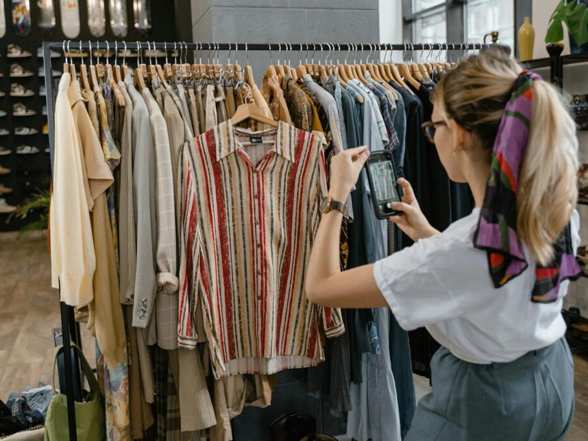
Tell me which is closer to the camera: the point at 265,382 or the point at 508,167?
the point at 508,167

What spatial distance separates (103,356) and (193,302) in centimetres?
40

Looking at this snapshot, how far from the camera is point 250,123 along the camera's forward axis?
2.11 metres

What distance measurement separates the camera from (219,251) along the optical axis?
6.73 feet

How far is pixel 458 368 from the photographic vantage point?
1239 mm

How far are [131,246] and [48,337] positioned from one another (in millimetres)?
2688

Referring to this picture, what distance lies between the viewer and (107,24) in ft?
26.9

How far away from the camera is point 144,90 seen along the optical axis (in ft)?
6.83

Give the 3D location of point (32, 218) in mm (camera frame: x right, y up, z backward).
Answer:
(-3655, 32, -8489)

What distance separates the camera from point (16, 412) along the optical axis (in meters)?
2.81

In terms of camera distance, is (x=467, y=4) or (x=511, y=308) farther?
(x=467, y=4)

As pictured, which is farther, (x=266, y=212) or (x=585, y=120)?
(x=585, y=120)

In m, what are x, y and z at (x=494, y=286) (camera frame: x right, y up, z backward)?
(0.35, -0.11, -1.08)

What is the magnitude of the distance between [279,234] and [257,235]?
75 mm

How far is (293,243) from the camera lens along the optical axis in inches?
83.1

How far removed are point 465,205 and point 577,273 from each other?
3.99 feet

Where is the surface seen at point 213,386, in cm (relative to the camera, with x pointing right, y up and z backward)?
(-28, -59, -217)

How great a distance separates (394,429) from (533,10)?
11.1 feet

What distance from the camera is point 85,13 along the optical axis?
8147 millimetres

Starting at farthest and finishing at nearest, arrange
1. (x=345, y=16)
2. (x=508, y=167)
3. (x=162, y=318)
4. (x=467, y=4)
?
1. (x=467, y=4)
2. (x=345, y=16)
3. (x=162, y=318)
4. (x=508, y=167)

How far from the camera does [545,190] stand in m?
1.04

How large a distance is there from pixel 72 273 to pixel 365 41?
7.01 ft

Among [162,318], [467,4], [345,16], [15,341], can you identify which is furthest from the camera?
[467,4]
